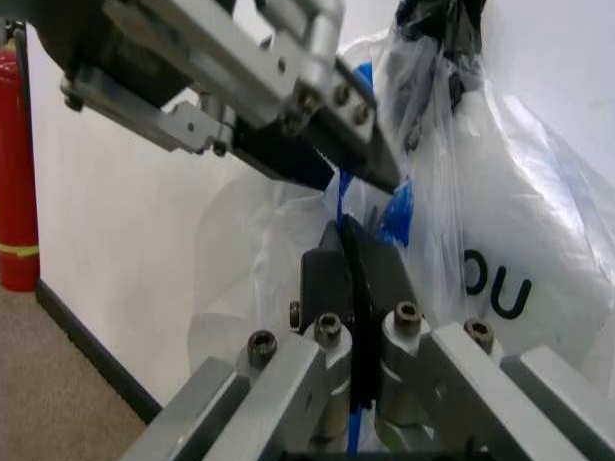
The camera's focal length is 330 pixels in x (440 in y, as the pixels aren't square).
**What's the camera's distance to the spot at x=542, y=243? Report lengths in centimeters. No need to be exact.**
24 centimeters

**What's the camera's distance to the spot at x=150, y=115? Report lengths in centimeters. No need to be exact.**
14 centimeters

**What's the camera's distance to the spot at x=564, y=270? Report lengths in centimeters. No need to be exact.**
24 centimeters

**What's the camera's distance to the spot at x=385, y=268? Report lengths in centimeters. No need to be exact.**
11 centimeters

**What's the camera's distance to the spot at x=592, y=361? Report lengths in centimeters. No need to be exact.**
24 centimeters

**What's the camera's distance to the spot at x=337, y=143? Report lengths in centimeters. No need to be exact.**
13 centimeters

